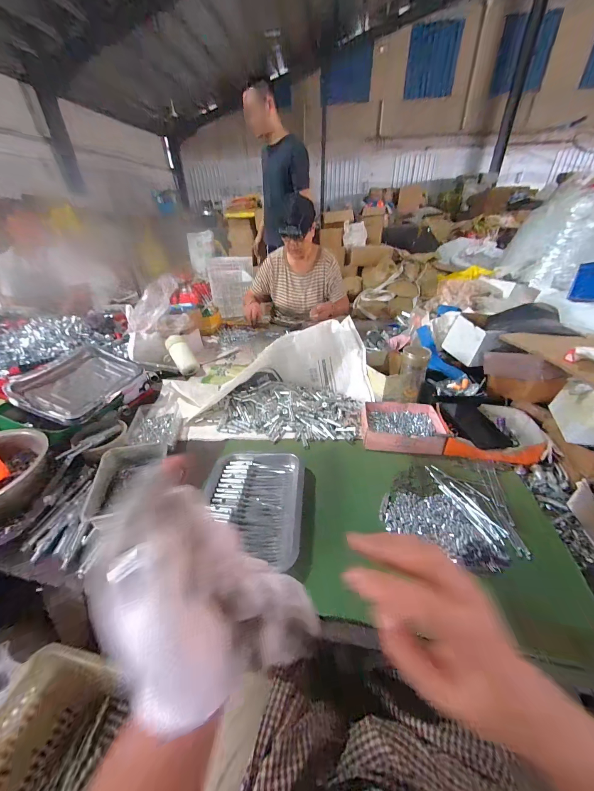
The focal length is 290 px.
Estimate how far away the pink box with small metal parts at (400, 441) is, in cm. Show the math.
Opposite edges: (361, 429), (449, 433)
Real size ≈ 21.6 cm
Size in the image = sqrt((449 - 361)^2 + (433 - 429)^2) = 88 px
Distance from the camera = focal length * real size / size in the image = 290 * 21.6 / 88 = 71.2 cm
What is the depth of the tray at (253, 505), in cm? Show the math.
Opposite edges: (281, 453), (281, 572)
Real size ≈ 22.5 cm
Size in the image = 572 - 453 = 119 px
Distance from the camera = focal length * real size / size in the image = 290 * 22.5 / 119 = 54.8 cm
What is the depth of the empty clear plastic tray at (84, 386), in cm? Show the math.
Opposite edges: (22, 410), (133, 363)
Real size ≈ 31.5 cm
Size in the image = sqrt((133 - 22)^2 + (410 - 363)^2) = 121 px
Distance from the camera = focal length * real size / size in the image = 290 * 31.5 / 121 = 75.5 cm
